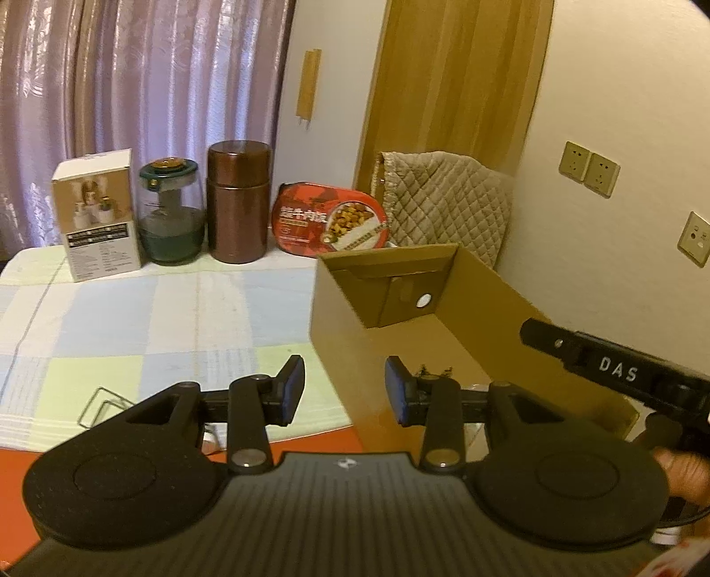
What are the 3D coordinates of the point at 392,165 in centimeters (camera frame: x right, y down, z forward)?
(8.9, -23.2, 62.2)

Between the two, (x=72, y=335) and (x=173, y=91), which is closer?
(x=72, y=335)

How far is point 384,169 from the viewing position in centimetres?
62.8

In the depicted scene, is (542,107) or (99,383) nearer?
(99,383)

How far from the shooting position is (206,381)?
348 millimetres

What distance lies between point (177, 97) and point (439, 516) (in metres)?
1.42

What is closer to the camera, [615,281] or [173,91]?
[615,281]

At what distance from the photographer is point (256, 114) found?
122.5cm

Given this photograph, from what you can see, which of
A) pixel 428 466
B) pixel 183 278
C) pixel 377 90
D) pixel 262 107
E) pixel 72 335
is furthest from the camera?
pixel 262 107

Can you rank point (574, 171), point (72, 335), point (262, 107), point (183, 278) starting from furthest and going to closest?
1. point (262, 107)
2. point (574, 171)
3. point (183, 278)
4. point (72, 335)

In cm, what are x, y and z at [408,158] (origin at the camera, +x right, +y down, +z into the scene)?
(12.6, -25.4, 63.7)

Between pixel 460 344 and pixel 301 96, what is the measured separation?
33.18 inches

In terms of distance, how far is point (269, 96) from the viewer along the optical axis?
117.4 cm

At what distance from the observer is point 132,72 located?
893 mm

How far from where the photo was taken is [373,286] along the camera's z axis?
42.1 cm

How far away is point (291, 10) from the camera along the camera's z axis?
38.03 inches

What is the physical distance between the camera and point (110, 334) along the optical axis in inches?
14.29

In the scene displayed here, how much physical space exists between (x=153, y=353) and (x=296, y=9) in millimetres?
1280

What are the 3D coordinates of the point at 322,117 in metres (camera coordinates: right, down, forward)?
(-0.063, -0.439, 0.803)

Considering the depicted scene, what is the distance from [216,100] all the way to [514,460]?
4.543 feet

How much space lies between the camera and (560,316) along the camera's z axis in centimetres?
76.0

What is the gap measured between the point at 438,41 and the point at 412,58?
0.08 m

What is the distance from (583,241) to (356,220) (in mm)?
589
